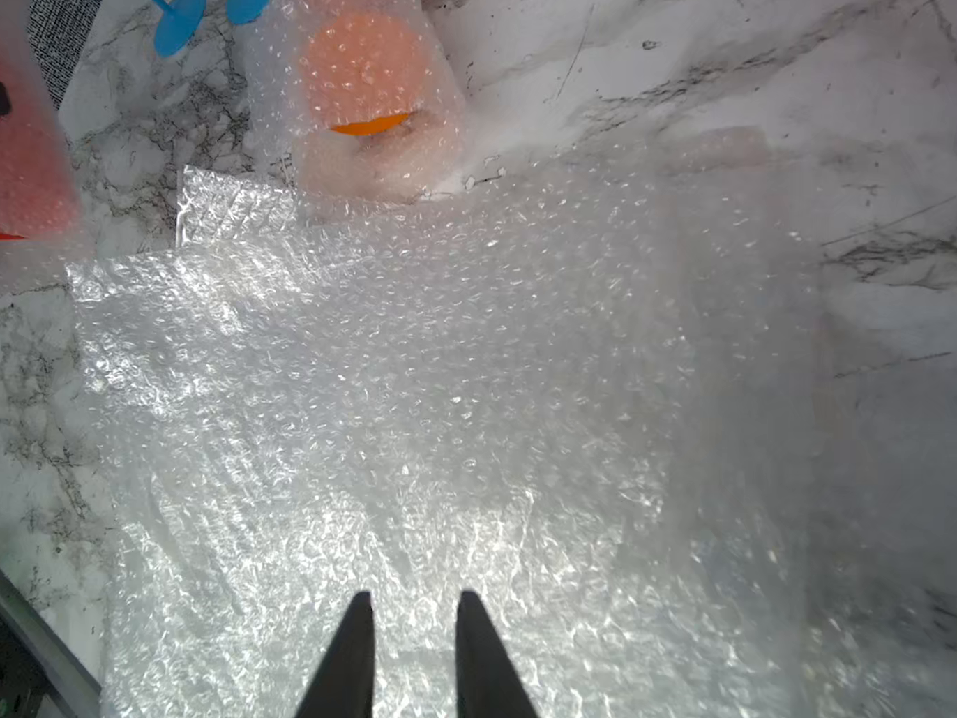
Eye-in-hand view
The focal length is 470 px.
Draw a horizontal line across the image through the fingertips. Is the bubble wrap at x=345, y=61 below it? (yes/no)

No.

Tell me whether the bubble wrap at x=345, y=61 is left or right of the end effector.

Left, that's it.

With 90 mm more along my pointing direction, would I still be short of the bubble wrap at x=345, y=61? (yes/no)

yes

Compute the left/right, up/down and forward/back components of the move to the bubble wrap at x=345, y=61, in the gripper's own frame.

Go 38 mm left, 106 mm up and 214 mm forward.

